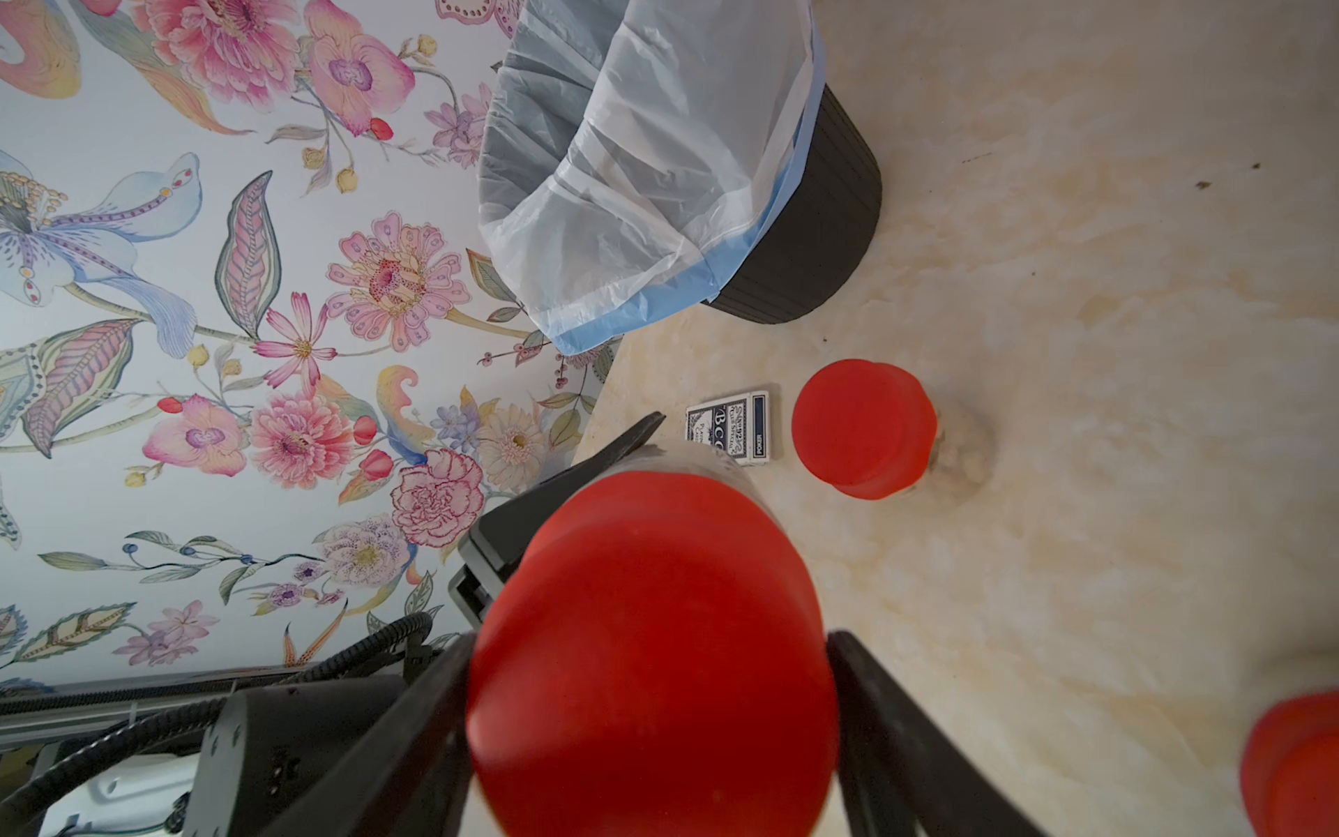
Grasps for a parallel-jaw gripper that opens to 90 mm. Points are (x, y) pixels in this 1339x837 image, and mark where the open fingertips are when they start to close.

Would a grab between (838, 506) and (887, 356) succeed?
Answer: Yes

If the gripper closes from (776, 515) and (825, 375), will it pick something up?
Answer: No

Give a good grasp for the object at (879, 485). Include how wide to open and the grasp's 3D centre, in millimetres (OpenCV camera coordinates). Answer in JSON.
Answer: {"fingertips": [[845, 511], [903, 353]], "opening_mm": 90, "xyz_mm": [126, 17, 267]}

